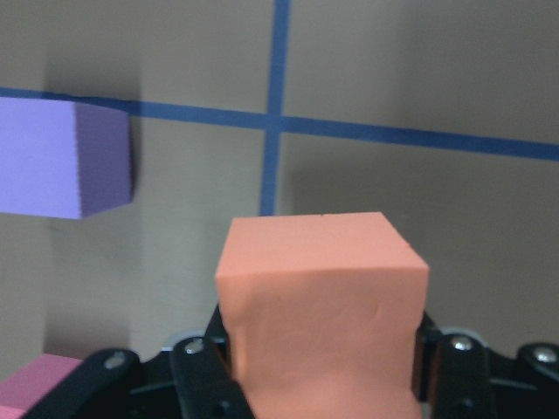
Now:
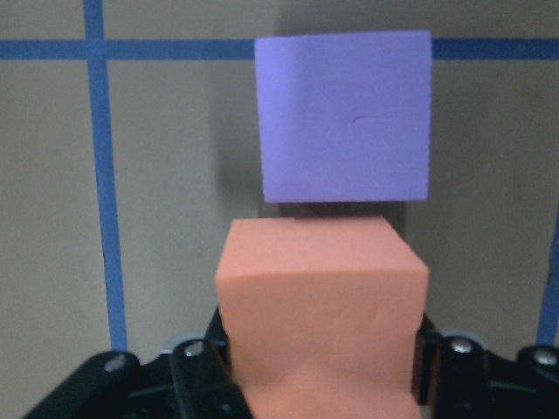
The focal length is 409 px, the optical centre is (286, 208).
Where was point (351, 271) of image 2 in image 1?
moved
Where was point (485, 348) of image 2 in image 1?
on the gripper
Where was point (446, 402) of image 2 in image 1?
on the gripper
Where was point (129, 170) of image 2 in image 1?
out of view
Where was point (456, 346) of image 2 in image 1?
on the gripper
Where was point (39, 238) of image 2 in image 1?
out of view
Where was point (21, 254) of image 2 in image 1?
out of view
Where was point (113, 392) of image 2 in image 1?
on the gripper
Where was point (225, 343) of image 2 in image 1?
on the gripper
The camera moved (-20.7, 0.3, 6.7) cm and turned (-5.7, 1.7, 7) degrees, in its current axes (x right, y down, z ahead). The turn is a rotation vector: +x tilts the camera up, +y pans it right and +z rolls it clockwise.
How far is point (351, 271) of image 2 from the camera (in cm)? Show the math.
Match in image 1: it moved, so can't triangulate
Depth by eye ≈ 11.5 cm
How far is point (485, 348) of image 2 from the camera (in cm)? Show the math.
Match in image 1: it moves with the camera, so can't triangulate
Depth by eye ≈ 10.6 cm
